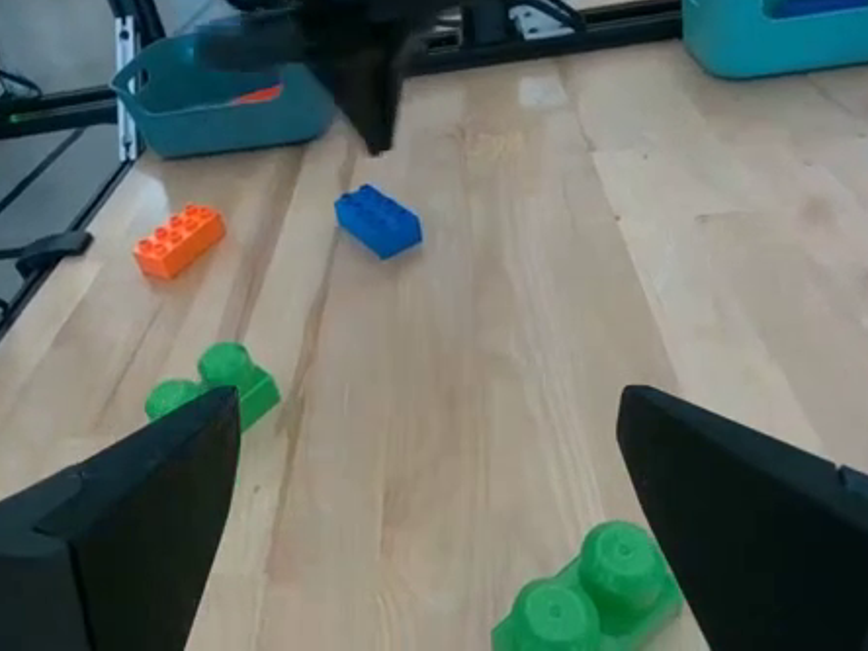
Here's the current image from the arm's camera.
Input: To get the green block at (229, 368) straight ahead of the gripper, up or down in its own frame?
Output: down
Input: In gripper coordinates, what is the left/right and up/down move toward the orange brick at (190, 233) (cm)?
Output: 13.7 centimetres to the left / 5.4 centimetres down
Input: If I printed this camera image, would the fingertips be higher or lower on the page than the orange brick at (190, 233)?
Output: lower
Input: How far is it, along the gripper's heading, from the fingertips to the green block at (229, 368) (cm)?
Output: 18.2 centimetres
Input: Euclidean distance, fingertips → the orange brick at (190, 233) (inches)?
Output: 14.5 inches
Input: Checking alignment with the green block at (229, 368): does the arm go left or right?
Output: left
